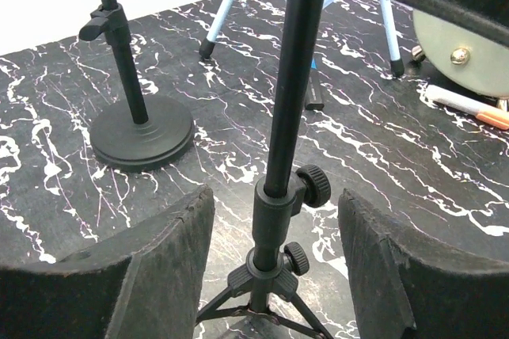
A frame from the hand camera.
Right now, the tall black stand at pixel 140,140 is 25.6 centimeters from the gripper tips.
